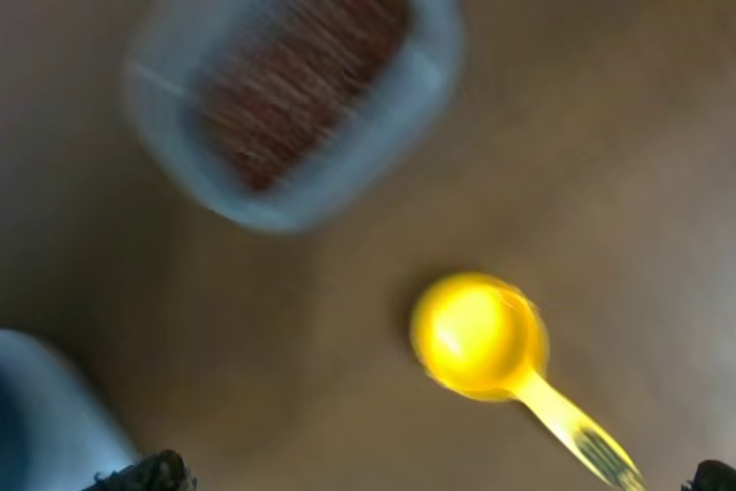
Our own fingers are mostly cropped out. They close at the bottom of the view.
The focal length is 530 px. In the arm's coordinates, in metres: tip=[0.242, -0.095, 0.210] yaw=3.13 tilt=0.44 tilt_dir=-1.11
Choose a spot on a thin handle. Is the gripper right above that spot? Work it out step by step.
Thin handle: at (570, 425)
Spot straight below the gripper: (522, 336)
Offset right in the picture ~ 0.029 m
Offset up in the picture ~ -0.052 m
Picture right, in the arm's axes = (cos(yaw), sin(yaw)) = (cos(3.13), sin(3.13)) = (-1.000, 0.012)
Picture up, in the arm's axes = (-sin(yaw), cos(yaw)) = (-0.012, -1.000)
Move = offset right * picture right + offset up * picture up = 0.029 * (-1.000, 0.012) + (-0.052) * (-0.012, -1.000) = (-0.028, 0.052) m
New position = tip + move = (0.242, -0.095) + (-0.028, 0.052) = (0.214, -0.043) m
Length of the move = sqrt((-0.028)**2 + 0.052**2) = 0.059 m
Lined up (within 0.02 m)? 0.059 >= 0.02, so no
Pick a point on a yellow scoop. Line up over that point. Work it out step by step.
Yellow scoop: at (476, 328)
Spot straight below the gripper: (522, 336)
Offset right in the picture ~ -0.027 m
Offset up in the picture ~ 0.004 m
Picture right, in the arm's axes = (cos(yaw), sin(yaw)) = (cos(3.13), sin(3.13)) = (-1.000, 0.012)
Picture up, in the arm's axes = (-sin(yaw), cos(yaw)) = (-0.012, -1.000)
Move = offset right * picture right + offset up * picture up = -0.027 * (-1.000, 0.012) + 0.004 * (-0.012, -1.000) = (0.027, -0.004) m
New position = tip + move = (0.242, -0.095) + (0.027, -0.004) = (0.269, -0.099) m
Length of the move = sqrt(0.027**2 + (-0.004)**2) = 0.027 m
Lined up already (within 0.02 m)? 0.027 >= 0.02, so no
